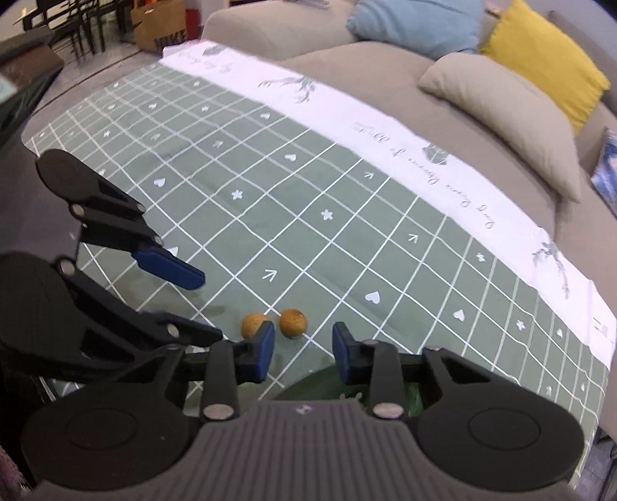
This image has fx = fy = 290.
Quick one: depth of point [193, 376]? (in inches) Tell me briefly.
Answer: Roughly 3.4 in.
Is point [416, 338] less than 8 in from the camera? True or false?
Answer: false
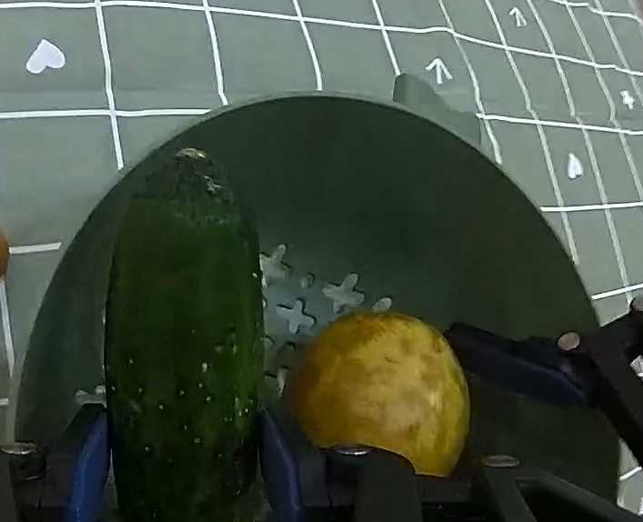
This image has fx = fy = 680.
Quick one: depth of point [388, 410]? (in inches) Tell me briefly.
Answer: Roughly 7.8 in.
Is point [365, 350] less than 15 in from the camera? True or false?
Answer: true
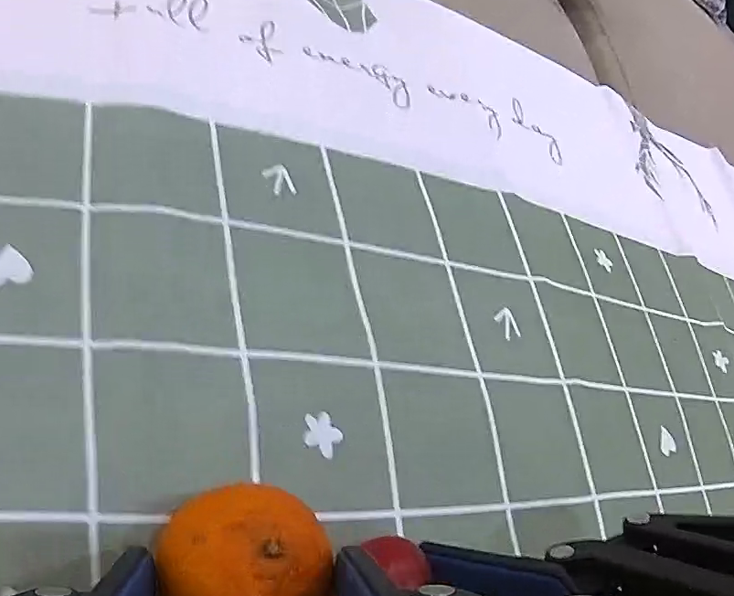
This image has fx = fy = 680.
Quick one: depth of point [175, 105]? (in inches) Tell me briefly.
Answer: Roughly 9.7 in.
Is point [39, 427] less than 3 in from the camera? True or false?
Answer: false
